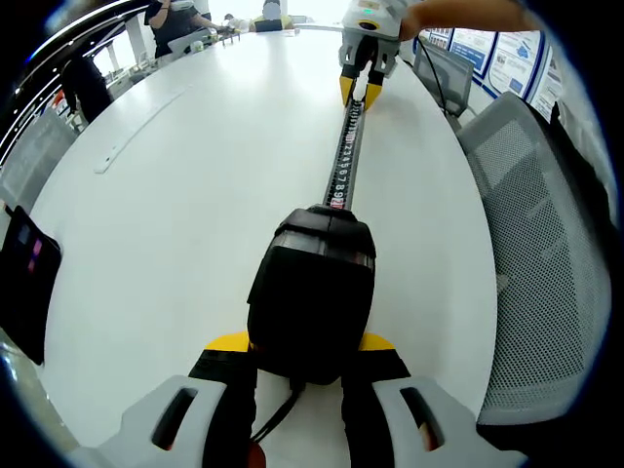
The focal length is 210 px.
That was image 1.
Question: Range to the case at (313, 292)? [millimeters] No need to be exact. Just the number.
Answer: 64

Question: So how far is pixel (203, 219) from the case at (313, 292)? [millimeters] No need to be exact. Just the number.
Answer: 154

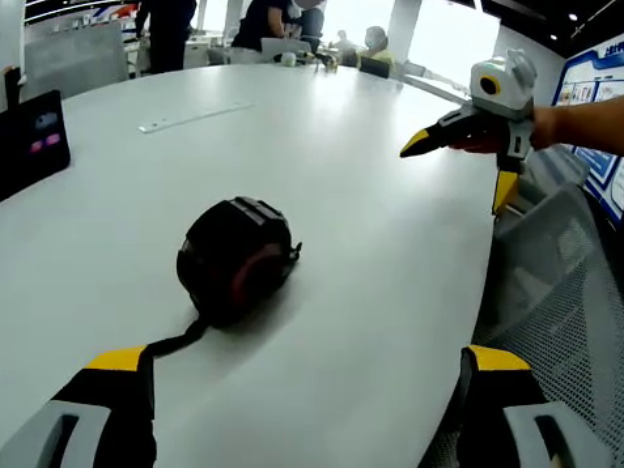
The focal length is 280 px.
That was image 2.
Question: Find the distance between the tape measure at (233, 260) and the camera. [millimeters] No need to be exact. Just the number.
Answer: 161

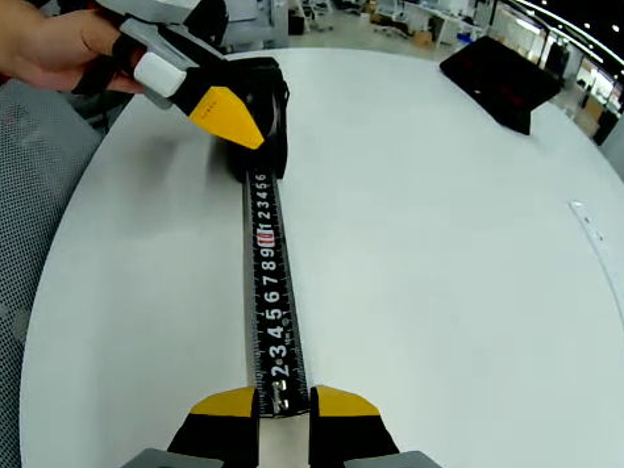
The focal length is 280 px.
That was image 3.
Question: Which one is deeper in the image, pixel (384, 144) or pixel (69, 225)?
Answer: pixel (384, 144)

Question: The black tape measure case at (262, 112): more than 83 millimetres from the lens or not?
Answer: Yes.

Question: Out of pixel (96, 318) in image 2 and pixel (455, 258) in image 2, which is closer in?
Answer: pixel (96, 318) in image 2

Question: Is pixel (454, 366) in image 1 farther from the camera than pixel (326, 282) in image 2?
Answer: No.

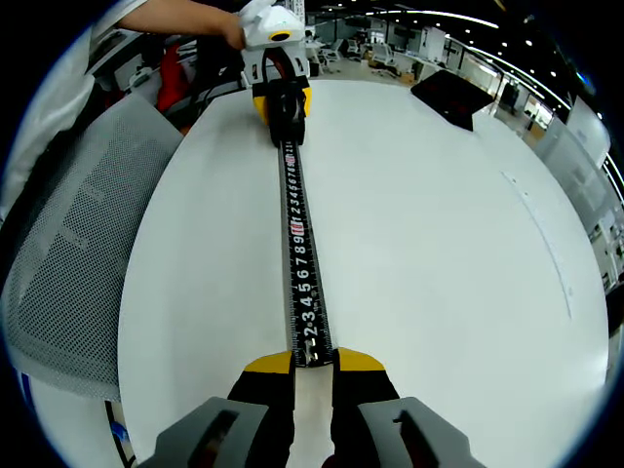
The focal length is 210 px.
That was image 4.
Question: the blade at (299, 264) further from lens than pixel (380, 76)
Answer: No.

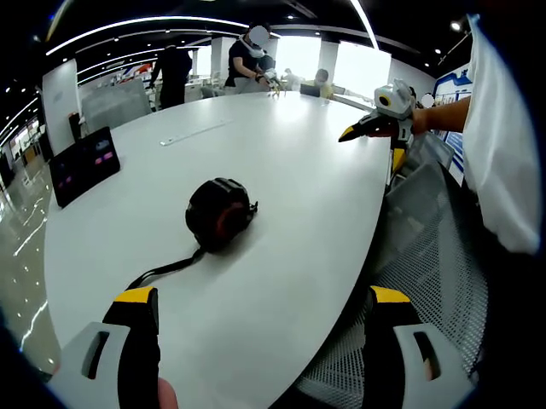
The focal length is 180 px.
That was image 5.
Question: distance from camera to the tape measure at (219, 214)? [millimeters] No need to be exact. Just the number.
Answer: 195

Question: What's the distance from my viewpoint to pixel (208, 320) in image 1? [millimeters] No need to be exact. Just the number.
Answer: 138

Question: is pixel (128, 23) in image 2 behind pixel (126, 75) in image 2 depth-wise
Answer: Yes.

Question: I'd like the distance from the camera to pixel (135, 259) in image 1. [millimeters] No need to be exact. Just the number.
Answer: 156

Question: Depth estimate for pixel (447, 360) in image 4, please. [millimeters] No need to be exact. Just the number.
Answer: 120

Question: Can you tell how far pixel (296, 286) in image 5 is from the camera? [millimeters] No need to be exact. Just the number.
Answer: 213

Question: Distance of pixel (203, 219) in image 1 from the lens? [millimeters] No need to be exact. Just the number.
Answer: 178

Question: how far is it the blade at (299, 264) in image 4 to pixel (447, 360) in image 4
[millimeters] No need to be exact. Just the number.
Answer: 141

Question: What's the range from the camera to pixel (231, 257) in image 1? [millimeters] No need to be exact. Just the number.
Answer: 162

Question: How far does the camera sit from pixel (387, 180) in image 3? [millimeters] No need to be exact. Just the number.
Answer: 227

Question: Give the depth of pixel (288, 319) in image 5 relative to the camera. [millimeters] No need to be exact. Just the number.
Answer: 181

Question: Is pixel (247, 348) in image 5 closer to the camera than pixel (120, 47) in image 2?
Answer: Yes.

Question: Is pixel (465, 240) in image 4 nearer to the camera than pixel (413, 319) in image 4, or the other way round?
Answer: pixel (413, 319) in image 4

